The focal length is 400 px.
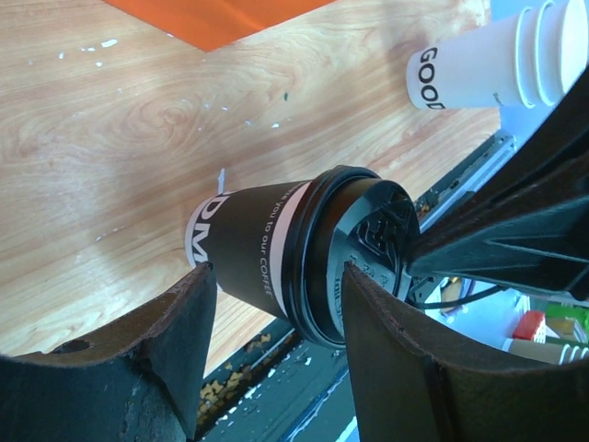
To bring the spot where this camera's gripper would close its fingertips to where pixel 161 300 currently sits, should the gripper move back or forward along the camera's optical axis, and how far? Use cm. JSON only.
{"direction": "back", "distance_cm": 4.6}

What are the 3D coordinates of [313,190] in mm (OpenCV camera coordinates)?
(8, -13, 170)

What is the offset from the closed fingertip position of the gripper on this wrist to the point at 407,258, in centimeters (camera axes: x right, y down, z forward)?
(5.9, -0.1, 4.2)

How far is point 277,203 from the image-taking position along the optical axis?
183mm

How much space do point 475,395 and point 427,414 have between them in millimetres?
17

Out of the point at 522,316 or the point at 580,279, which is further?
the point at 522,316

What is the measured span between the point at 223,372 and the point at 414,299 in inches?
9.90

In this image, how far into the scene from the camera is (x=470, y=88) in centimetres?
38.6

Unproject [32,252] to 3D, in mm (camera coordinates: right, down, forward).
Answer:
(-128, 15, 188)

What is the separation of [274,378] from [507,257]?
0.201 metres

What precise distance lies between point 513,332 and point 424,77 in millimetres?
583

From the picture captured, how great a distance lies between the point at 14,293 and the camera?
0.603 ft

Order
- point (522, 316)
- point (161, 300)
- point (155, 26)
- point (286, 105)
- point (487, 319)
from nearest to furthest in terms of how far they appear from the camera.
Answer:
point (161, 300), point (155, 26), point (286, 105), point (487, 319), point (522, 316)

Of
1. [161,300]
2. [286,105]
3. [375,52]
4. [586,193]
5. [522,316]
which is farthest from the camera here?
[522,316]

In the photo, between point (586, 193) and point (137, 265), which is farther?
point (137, 265)

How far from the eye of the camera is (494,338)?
0.694m

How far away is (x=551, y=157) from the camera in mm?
171

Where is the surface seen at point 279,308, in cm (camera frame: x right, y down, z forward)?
(-0.7, 3.7, 17.1)

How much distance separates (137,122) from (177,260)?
0.085 meters

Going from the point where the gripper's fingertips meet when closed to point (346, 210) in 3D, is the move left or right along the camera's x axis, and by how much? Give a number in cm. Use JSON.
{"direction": "right", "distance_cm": 2.7}

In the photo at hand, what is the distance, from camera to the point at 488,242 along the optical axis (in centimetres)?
18.0

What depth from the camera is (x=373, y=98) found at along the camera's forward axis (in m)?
0.388

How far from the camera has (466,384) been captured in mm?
51

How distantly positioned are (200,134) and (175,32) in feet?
0.198

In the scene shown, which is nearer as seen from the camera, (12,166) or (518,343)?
(12,166)

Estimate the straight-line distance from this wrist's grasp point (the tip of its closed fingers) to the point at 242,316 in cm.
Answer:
14.9

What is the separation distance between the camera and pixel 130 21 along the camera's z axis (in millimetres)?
216
